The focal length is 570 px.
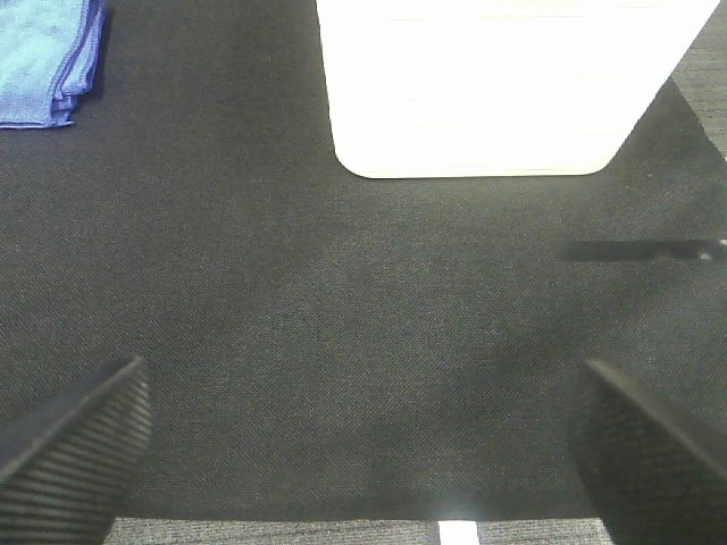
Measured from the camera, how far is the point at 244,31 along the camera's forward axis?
0.552 meters

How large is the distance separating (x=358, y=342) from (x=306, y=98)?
0.782ft

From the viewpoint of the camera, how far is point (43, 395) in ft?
1.128

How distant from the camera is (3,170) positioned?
1.467 ft

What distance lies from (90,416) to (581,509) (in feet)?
0.961

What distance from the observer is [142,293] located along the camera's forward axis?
15.17 inches

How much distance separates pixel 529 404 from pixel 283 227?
0.679ft

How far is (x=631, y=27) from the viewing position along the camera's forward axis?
1.027ft

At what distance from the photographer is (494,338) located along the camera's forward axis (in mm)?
367

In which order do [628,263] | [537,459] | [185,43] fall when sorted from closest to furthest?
[537,459]
[628,263]
[185,43]

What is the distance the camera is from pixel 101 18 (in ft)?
1.703

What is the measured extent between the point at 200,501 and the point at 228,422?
44 millimetres

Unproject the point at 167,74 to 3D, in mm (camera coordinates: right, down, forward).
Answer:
(-176, -161, 514)

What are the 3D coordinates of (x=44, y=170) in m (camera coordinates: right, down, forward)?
(-0.248, -0.064, 0.447)

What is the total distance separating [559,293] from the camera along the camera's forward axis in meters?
0.387

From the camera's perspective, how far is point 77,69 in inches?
18.87

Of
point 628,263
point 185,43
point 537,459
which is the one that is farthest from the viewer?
point 185,43

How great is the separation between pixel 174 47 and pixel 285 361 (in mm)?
342

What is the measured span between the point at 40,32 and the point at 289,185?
0.881ft

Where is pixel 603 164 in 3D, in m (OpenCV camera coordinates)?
(0.182, -0.068, 0.435)

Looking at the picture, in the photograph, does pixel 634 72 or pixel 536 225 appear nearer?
pixel 634 72

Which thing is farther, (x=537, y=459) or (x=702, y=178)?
(x=702, y=178)
